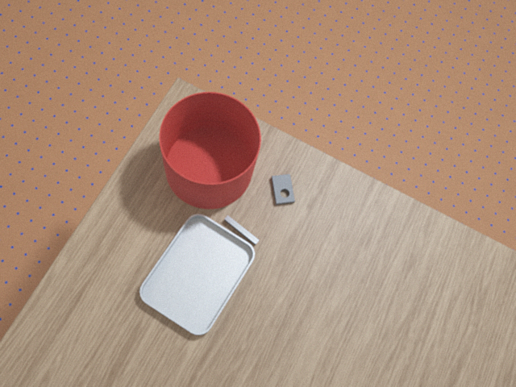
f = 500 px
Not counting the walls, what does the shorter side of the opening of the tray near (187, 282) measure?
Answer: 145 millimetres
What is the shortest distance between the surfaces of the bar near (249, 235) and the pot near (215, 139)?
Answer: 22 millimetres
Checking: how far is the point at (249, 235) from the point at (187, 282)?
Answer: 150 millimetres
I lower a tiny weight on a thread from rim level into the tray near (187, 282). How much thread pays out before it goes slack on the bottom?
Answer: 19 millimetres
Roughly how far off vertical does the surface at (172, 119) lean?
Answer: 0 degrees
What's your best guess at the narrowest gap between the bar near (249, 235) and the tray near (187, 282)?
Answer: 9 millimetres
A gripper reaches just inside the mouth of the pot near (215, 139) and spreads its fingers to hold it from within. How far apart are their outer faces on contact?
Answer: 177 millimetres
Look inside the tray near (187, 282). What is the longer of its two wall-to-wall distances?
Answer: 193 millimetres
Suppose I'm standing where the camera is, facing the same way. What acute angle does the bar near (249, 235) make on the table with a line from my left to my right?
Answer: 38 degrees
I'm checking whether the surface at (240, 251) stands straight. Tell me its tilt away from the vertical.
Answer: 90 degrees
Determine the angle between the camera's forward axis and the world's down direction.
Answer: 20 degrees
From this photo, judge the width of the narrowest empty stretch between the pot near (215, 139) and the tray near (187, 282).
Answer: 18 millimetres
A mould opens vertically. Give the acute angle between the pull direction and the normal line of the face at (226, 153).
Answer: 0 degrees
